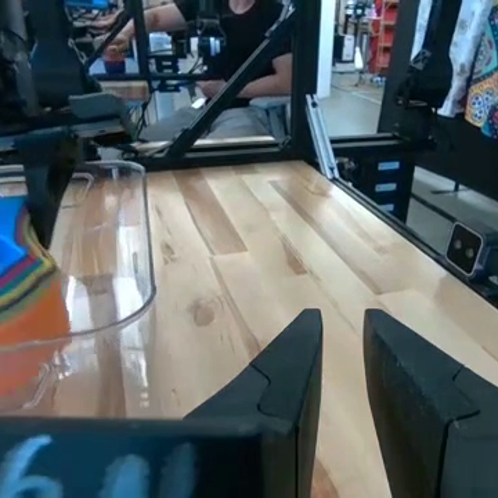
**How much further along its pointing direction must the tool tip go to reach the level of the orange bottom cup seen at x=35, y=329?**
12.4 cm

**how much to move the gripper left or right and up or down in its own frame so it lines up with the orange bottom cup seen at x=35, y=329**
left: 16.4 cm, then down: 7.1 cm

